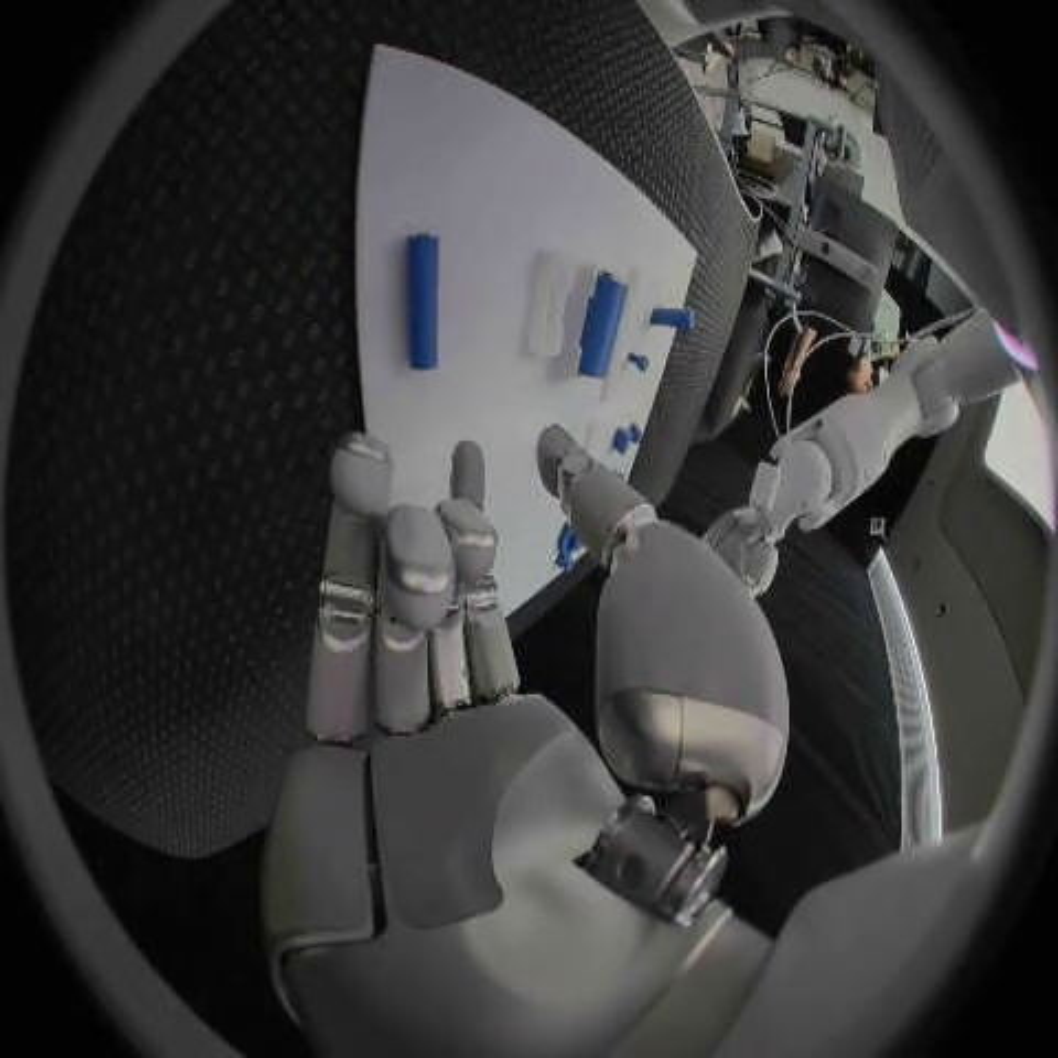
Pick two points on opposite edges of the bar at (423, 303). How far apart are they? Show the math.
Real size ≈ 5.0 cm
Edges: (423, 234), (423, 369)
Size in the image = 369 − 234 = 135 px
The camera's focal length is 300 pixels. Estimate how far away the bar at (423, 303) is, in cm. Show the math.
Depth = focal length × real size ÷ size in the image = 300 × 5.0 ÷ 135 = 11.1 cm
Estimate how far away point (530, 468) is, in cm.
25.6
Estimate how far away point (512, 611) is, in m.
0.383
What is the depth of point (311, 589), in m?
0.160
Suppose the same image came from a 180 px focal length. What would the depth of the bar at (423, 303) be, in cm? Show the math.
Depth = focal length × real size ÷ size in the image = 180 × 5.0 ÷ 135 = 6.7 cm
